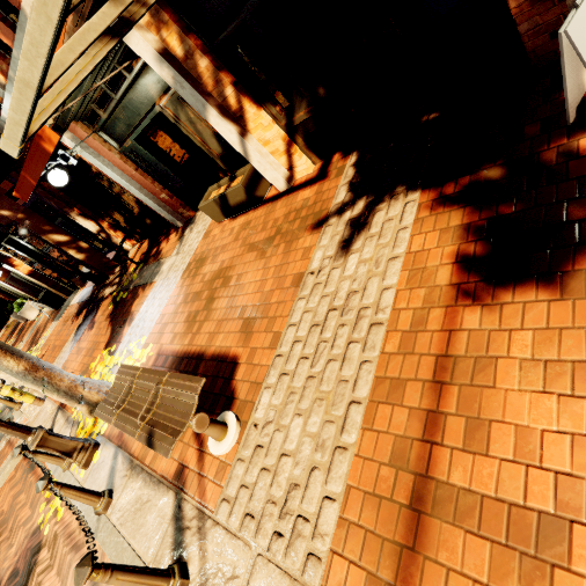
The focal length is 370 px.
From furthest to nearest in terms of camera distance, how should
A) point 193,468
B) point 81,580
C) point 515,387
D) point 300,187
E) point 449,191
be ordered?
1. point 300,187
2. point 193,468
3. point 449,191
4. point 81,580
5. point 515,387

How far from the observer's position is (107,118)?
23.4 feet

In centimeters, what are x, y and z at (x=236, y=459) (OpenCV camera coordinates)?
(-52, 152, 343)

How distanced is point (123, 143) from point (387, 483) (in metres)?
8.00

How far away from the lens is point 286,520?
2736 mm

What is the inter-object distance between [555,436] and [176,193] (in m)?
8.46

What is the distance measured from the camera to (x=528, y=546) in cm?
182

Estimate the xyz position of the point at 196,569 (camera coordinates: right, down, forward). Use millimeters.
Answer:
(-796, 2257, 3069)

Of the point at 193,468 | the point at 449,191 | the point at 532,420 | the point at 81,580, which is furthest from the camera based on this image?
the point at 193,468

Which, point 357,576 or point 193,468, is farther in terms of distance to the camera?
point 193,468

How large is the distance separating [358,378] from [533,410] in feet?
3.93

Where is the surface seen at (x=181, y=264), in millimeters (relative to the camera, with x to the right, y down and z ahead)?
(-2317, -597, 7590)

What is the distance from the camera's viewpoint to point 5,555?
621 cm

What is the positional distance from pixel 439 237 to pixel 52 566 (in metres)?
6.33

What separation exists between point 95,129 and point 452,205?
739 cm

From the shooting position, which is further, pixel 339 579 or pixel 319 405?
pixel 319 405

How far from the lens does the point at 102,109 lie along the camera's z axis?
22.9 ft

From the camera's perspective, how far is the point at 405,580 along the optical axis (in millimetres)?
2067

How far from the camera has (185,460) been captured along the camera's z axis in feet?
13.1

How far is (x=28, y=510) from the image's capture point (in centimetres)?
656

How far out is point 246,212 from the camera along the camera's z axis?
264 inches

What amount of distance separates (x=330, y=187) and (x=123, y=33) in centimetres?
284

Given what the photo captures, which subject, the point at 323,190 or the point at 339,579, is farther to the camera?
the point at 323,190
